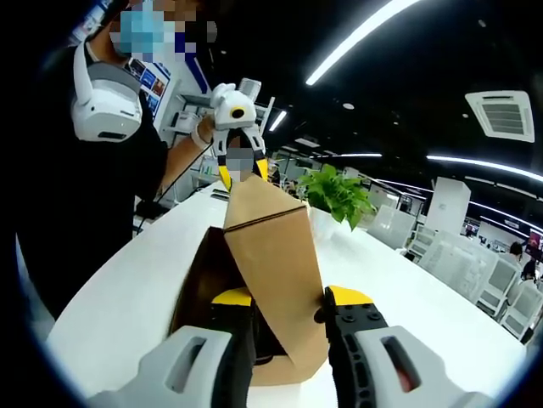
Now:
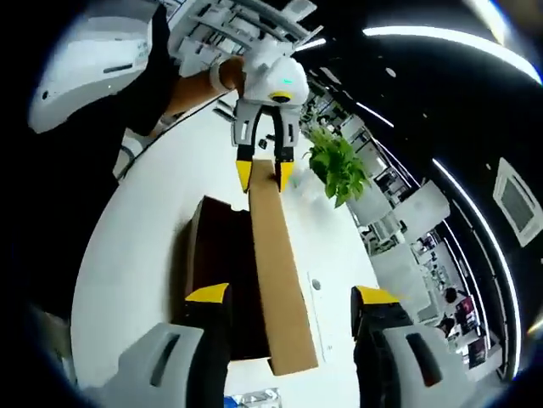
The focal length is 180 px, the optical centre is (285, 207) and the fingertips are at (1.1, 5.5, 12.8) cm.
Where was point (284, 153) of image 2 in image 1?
[256, 154]
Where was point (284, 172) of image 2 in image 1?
[262, 168]
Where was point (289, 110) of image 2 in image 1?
[250, 128]
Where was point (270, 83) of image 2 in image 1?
[227, 104]
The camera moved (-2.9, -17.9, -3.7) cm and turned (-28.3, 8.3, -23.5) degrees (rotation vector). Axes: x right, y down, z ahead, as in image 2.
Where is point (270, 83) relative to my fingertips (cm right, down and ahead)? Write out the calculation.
Same point in image 1: (227, 104)
Lens distortion: too large to triangulate
Estimated depth ≈ 15.7 cm
Right of the camera ≈ -1.6 cm
Down from the camera ≈ -13.1 cm
Offset = (right, down, depth) - fingertips = (-1.6, -13.1, 15.7) - (1.1, 5.5, 12.8) = (-2.7, -18.6, 2.9) cm
Is that point where the fingertips would close? no
